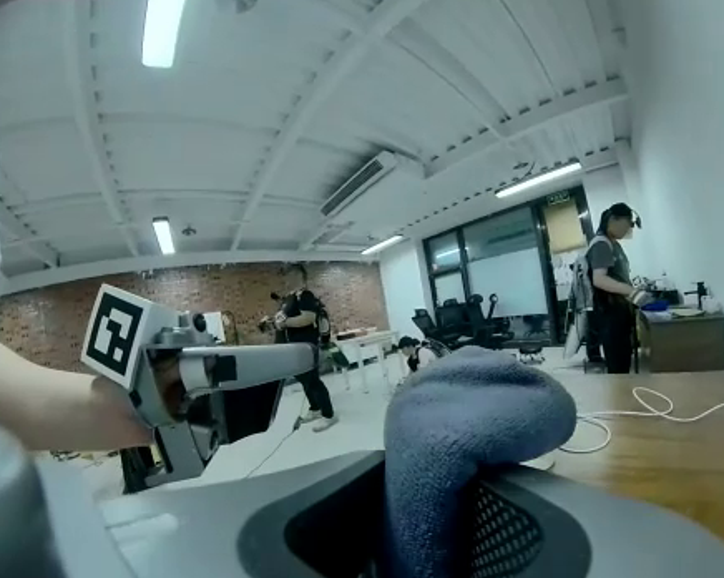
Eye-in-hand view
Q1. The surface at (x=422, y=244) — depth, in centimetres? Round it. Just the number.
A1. 543

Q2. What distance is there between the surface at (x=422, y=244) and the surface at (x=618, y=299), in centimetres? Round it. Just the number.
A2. 445

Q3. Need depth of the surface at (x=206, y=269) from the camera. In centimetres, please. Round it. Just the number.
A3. 457

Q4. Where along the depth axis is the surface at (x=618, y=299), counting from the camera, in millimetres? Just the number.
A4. 1107

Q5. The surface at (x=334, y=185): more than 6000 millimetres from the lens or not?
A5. no

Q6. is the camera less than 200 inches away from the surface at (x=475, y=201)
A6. yes

